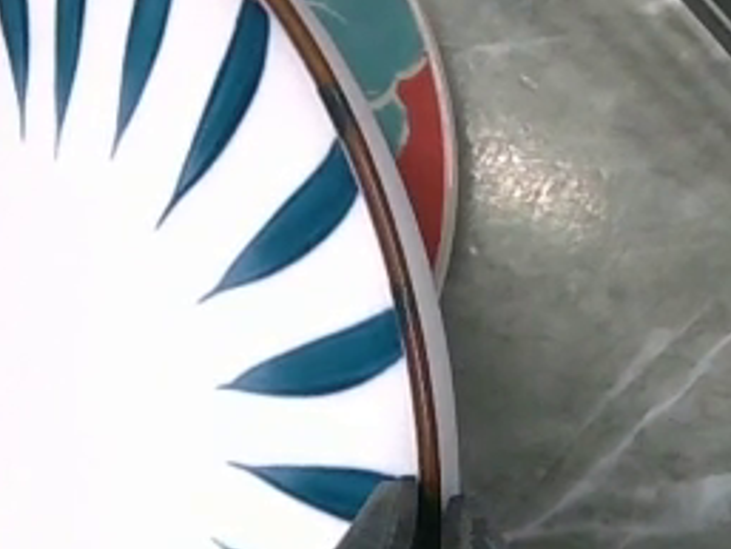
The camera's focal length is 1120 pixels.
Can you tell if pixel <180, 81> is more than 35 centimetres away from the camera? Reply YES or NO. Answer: NO
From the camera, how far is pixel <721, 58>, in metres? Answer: About 0.292 metres.
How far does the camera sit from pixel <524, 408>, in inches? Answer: That's 11.7 inches.
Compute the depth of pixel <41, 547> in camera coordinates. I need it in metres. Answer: I'd estimate 0.207 metres.
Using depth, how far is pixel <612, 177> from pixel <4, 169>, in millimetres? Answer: Just about 157 millimetres.
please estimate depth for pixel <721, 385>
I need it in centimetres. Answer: Somewhere near 28.9 centimetres.
